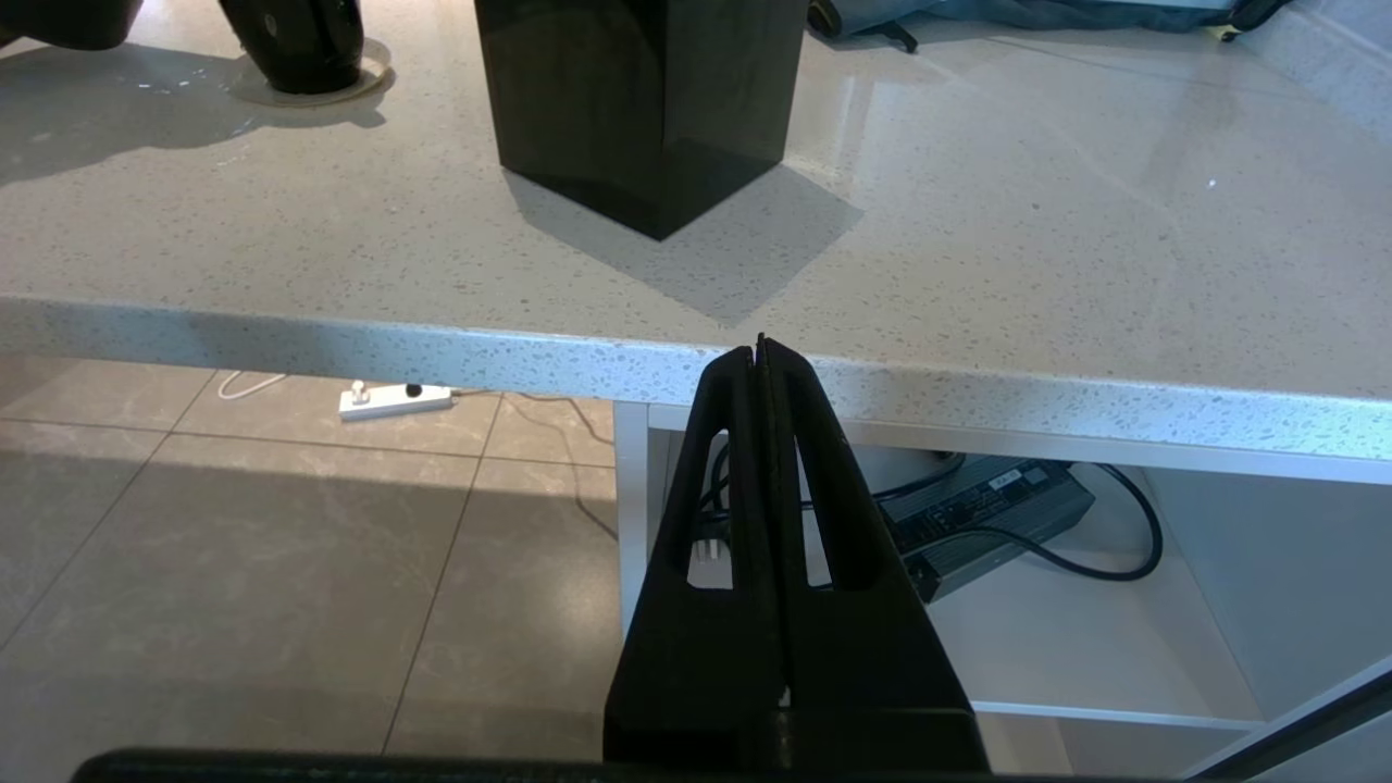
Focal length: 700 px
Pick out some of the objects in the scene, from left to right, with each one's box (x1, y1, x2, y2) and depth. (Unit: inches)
1. black cup: [219, 0, 363, 94]; 17.9 in
2. white power strip: [339, 381, 452, 421]; 53.6 in
3. black square box: [475, 0, 807, 239]; 13.2 in
4. black power adapter: [881, 457, 1095, 602]; 27.2 in

